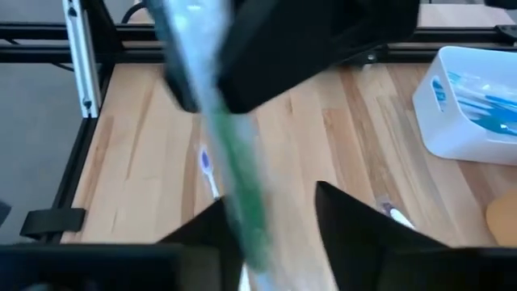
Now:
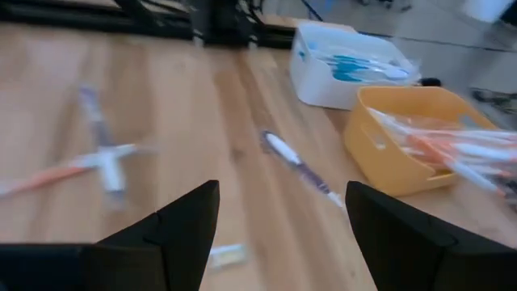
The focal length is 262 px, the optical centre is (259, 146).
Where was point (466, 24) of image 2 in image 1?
out of view
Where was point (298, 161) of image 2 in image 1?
hidden
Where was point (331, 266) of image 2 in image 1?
out of view
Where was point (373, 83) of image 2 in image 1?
out of view
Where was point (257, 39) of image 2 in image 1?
[375, 58]
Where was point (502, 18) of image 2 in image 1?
out of view
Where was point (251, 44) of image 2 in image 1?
[367, 66]
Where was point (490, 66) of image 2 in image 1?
out of view
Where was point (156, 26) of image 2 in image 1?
hidden
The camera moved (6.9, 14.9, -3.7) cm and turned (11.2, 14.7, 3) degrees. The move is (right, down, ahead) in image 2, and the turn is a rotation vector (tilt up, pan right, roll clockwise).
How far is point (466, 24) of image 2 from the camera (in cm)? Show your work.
In image 1: out of view, so can't triangulate
Depth by eye ≈ 455.6 cm
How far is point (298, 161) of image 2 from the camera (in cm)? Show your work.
In image 1: hidden, so can't triangulate
Depth by eye ≈ 33.7 cm
